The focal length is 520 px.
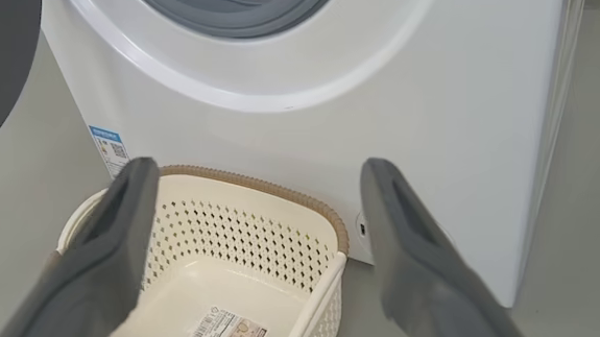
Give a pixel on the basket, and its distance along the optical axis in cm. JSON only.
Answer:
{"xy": [228, 301], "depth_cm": 61.2}

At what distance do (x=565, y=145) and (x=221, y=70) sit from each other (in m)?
0.49

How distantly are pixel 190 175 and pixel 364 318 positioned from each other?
0.803ft

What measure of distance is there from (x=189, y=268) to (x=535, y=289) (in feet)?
1.27

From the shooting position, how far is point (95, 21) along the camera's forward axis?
552mm

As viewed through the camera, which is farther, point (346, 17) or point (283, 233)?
point (283, 233)

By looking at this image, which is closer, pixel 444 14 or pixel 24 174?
pixel 444 14

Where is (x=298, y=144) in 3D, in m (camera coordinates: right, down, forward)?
(-0.003, -0.025, 0.528)

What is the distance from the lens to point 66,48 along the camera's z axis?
0.61 m

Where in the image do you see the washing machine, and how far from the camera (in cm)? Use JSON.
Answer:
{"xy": [441, 27], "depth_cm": 37.1}

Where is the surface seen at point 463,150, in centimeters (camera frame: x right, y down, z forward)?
(13.1, -1.6, 43.6)

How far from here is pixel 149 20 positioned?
0.53m

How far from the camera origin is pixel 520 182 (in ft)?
1.42

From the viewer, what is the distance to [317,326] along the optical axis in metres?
0.42

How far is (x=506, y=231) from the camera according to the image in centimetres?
47.6

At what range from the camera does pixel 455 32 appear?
0.37 meters

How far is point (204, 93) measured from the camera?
1.810 ft

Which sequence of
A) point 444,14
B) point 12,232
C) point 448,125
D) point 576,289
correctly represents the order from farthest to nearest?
1. point 12,232
2. point 576,289
3. point 448,125
4. point 444,14

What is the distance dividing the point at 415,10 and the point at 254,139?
23.7 cm
